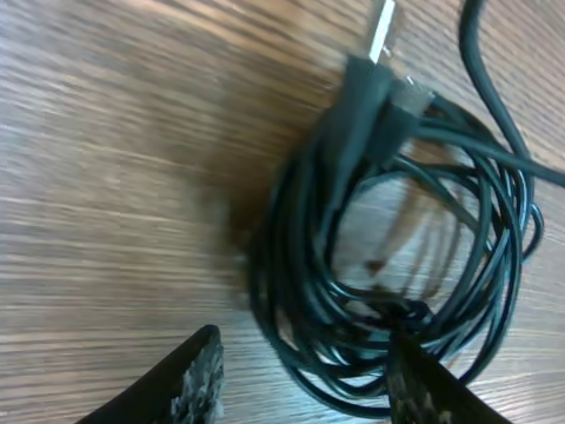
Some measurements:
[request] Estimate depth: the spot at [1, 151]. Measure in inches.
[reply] 3.2
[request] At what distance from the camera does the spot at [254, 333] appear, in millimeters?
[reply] 127
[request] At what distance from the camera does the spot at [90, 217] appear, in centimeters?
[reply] 9.4
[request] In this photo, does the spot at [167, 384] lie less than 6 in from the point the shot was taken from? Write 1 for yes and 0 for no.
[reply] 1
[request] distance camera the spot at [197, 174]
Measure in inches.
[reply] 4.0
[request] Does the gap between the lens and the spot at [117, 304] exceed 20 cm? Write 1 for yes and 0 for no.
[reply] 0
